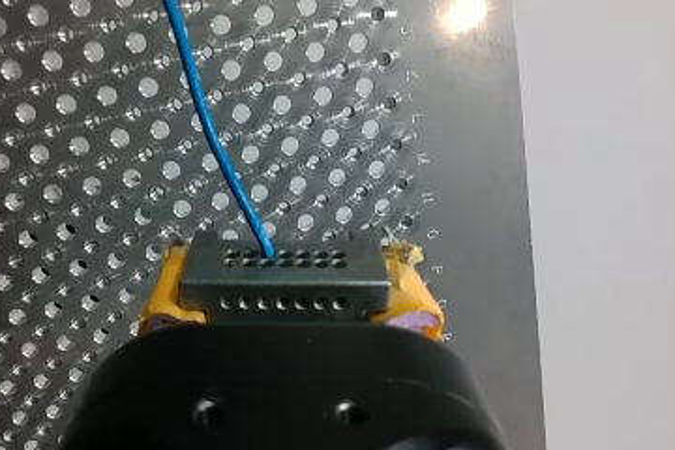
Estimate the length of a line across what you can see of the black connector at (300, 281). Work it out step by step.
Real size ≈ 4.1 cm
Edges: (181, 276), (391, 286)
Size in pixels = √((391 − 181)² + (286 − 276)²) = 210 px
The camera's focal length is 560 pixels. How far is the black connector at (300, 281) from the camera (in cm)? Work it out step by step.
Distance from the camera = focal length × real size ÷ size in pixels = 560 × 4.1 ÷ 210 = 10.9 cm
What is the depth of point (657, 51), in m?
0.306
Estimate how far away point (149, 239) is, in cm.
30.2
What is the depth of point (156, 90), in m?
0.279
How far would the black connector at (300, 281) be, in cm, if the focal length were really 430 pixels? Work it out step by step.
Distance from the camera = focal length × real size ÷ size in pixels = 430 × 4.1 ÷ 210 = 8.4 cm
